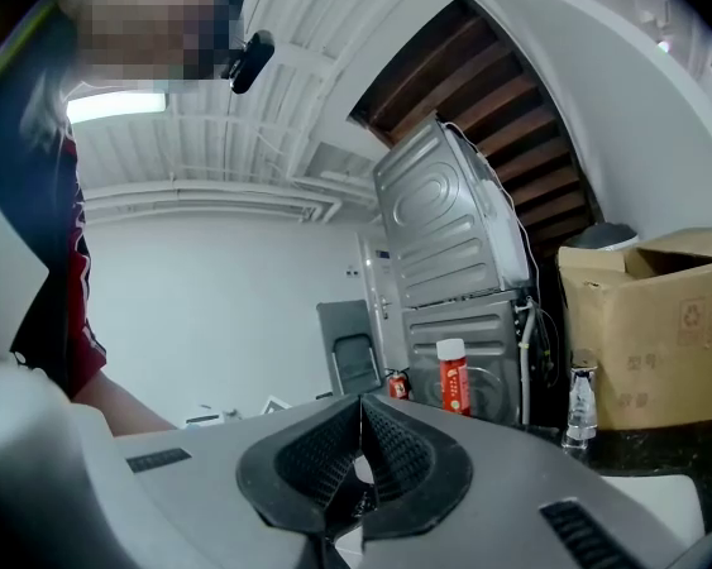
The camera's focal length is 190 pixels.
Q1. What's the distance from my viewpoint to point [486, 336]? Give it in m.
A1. about 0.563 meters

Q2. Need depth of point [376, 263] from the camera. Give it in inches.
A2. about 102.7 inches

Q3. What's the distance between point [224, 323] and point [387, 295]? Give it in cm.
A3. about 194.3 centimeters

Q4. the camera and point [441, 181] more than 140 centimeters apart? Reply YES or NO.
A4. NO

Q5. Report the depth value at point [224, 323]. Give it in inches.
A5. about 64.0 inches

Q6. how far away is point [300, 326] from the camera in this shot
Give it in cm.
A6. about 196.1 centimeters

